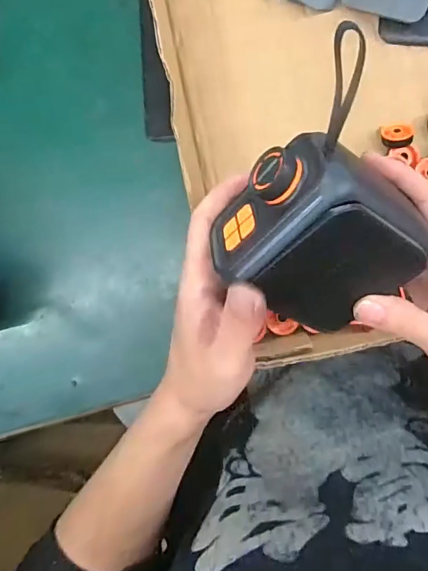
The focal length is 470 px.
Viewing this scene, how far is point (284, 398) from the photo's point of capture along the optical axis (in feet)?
1.435

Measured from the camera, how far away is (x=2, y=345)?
0.422 meters

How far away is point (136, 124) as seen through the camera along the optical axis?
0.395m

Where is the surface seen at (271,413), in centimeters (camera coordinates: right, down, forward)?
(5.1, 10.2, 42.6)

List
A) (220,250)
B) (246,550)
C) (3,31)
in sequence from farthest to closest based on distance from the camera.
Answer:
(3,31) > (246,550) > (220,250)

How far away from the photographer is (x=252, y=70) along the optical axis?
37.1cm

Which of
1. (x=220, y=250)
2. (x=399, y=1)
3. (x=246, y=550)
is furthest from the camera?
(x=399, y=1)

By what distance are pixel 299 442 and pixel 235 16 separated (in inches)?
13.68

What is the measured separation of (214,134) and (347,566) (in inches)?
11.68

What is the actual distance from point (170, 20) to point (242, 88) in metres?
0.088

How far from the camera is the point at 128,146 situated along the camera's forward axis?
15.67 inches

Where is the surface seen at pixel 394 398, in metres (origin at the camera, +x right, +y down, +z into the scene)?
(0.149, 0.088, 0.399)

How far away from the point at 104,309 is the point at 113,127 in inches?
6.08

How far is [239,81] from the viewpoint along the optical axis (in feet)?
1.225

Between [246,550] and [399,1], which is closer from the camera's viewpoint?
[246,550]

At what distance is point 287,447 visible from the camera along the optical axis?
378 mm

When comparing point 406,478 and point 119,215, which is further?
point 119,215

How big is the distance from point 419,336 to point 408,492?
0.341ft

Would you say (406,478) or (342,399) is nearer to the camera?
(406,478)

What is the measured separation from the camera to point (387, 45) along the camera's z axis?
36.2cm

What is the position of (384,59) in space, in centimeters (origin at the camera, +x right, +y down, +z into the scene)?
(14.8, -19.7, 36.6)

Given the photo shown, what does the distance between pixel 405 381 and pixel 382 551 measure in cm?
18.3

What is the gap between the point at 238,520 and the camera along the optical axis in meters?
0.325
